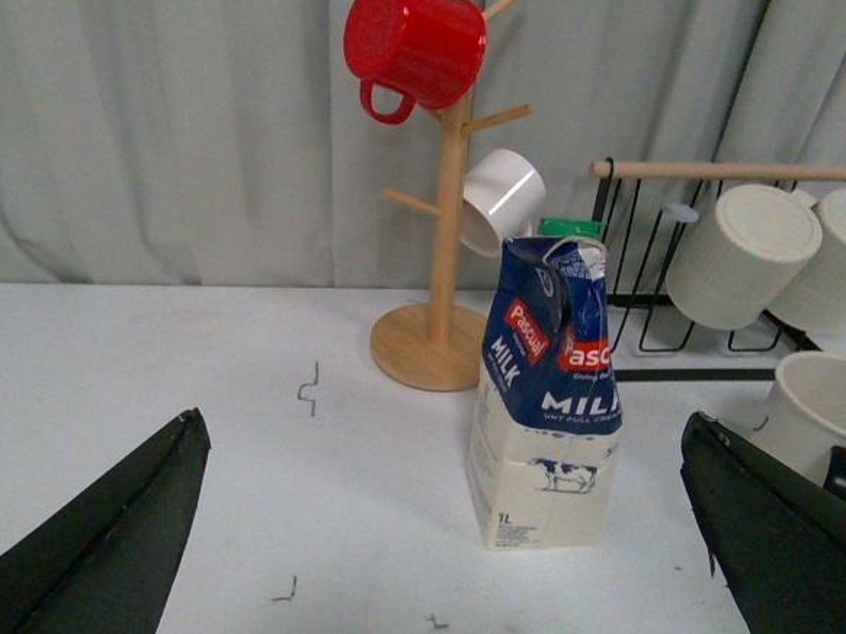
fingertips—the cup @ (415, 41) distance?
A. 13.8 centimeters B. 29.6 centimeters C. 6.5 centimeters
-> B. 29.6 centimeters
